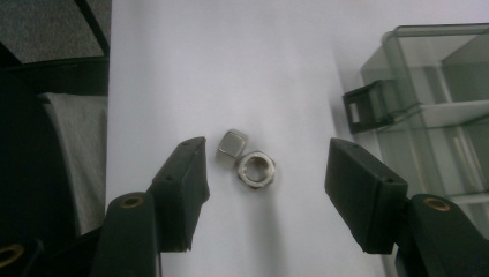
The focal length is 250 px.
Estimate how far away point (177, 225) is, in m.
0.072
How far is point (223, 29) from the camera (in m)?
0.180
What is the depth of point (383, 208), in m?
0.069
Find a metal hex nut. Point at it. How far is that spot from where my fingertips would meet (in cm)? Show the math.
Where the fingertips would meet: at (263, 153), depth ~ 11.2 cm
Metal hex nut: at (257, 159), depth ~ 14.7 cm
Ahead = object depth - fingertip depth = 14.7 - 11.2 = 3.5 cm
Right of the fingertips ~ -0.1 cm
Down from the fingertips ~ 0.6 cm
Distance = sqrt(ahead**2 + right**2 + down**2) = sqrt(3.5**2 + (-0.1)**2 + 0.6**2) = 3.6 cm
